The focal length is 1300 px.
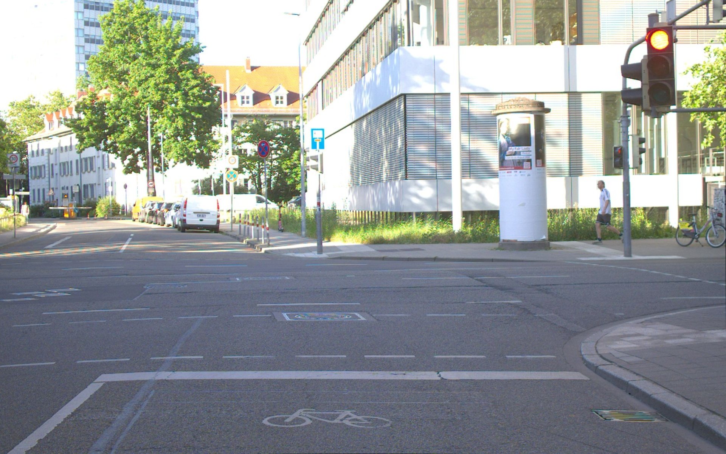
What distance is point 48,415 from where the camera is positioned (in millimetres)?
9491

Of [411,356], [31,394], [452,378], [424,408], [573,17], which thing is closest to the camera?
[424,408]

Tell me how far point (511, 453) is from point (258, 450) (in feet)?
5.19

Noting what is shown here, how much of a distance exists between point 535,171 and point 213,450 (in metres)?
28.7

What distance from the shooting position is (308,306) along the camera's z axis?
1842 centimetres

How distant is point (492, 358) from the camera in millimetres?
12869

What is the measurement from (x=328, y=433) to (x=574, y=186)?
3968cm

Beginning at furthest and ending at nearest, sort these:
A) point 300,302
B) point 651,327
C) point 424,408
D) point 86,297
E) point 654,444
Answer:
point 86,297 → point 300,302 → point 651,327 → point 424,408 → point 654,444

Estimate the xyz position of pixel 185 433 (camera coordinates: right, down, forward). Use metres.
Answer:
(-1.16, 1.39, 8.61)

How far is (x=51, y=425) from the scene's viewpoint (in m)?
9.06

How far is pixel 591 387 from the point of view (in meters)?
11.1

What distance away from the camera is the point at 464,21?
43.0m

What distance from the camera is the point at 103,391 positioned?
10610mm

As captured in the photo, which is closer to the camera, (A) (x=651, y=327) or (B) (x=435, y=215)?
(A) (x=651, y=327)

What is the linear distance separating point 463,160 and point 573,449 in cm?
3921

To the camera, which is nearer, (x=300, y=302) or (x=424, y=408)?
(x=424, y=408)

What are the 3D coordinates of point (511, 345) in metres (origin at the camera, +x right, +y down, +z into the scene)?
(1.62, 1.32, 13.95)

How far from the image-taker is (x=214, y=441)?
327 inches

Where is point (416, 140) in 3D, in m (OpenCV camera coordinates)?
(2.03, -2.98, 47.45)

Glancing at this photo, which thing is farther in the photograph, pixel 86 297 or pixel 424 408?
pixel 86 297

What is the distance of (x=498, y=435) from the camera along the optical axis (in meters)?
8.76

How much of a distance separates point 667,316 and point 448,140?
99.9ft

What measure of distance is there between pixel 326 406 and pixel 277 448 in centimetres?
175
